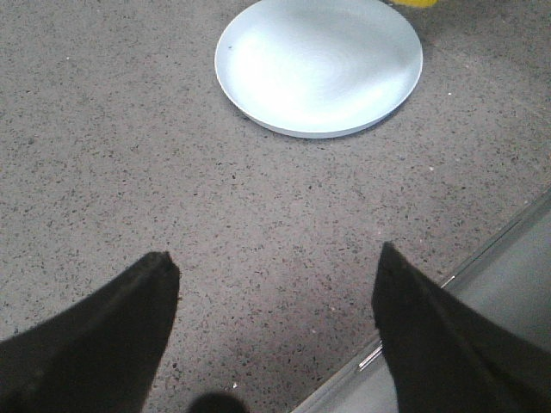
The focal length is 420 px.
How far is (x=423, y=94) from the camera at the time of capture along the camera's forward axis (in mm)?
370

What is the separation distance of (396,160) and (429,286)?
0.254 m

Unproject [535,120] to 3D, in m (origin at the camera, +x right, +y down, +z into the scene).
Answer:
(0.212, -0.054, 0.348)

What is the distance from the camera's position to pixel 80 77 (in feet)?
1.328

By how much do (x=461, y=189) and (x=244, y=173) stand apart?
167 millimetres

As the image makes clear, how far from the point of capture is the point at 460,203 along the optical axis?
0.313 metres

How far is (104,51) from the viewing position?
42.3cm

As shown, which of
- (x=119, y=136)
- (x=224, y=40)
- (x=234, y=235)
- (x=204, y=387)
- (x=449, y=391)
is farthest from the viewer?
(x=224, y=40)

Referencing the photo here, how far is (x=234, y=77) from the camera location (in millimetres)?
383

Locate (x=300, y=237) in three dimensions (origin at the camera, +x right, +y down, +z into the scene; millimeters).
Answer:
(17, 37, 305)

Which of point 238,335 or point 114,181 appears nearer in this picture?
point 238,335

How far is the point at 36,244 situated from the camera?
31.4 cm

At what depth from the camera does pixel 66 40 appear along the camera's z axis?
1.426ft

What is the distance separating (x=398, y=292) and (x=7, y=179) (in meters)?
0.350

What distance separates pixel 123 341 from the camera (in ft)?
0.281

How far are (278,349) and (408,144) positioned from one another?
0.190 metres

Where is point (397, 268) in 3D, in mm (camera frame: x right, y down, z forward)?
(30, 20, 104)

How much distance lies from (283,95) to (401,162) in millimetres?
118

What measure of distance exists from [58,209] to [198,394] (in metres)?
0.178

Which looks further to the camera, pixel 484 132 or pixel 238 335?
pixel 484 132

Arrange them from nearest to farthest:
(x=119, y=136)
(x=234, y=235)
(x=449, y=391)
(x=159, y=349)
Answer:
(x=449, y=391) < (x=159, y=349) < (x=234, y=235) < (x=119, y=136)

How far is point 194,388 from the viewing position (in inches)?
10.14

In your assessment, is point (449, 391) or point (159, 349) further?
point (159, 349)
